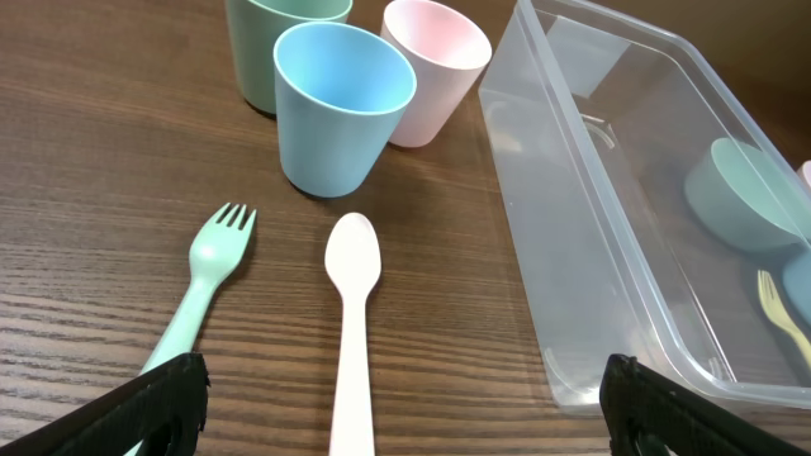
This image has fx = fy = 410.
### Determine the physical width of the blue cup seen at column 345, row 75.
~6.9 centimetres

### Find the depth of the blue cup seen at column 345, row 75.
~25.7 centimetres

